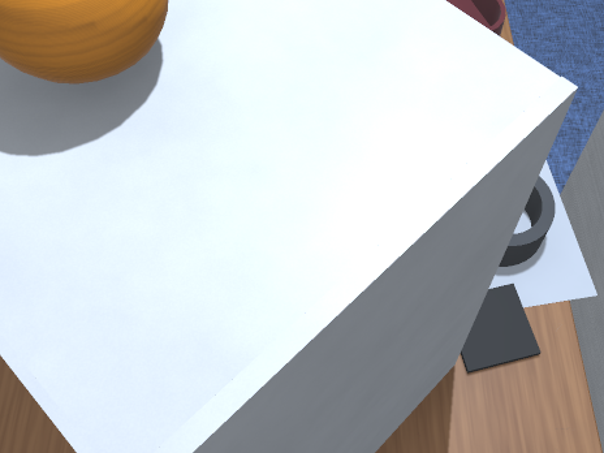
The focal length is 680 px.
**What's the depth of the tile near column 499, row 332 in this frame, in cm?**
65.4 cm.

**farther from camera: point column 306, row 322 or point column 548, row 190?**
Point column 548, row 190.

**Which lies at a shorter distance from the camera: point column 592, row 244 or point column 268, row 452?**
Point column 268, row 452.

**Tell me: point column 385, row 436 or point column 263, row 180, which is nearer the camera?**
Point column 263, row 180.

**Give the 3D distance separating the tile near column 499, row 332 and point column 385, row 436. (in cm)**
15.3 cm.

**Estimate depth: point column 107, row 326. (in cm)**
25.1 cm.

